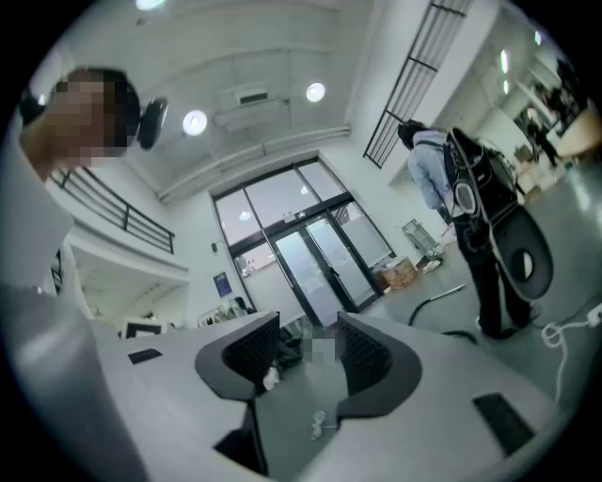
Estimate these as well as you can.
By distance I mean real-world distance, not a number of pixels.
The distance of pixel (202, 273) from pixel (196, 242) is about 31.5 inches.
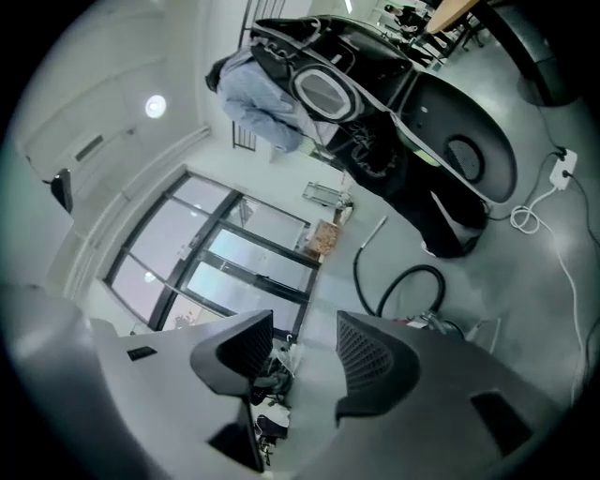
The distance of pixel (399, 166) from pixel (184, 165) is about 188.3 inches.
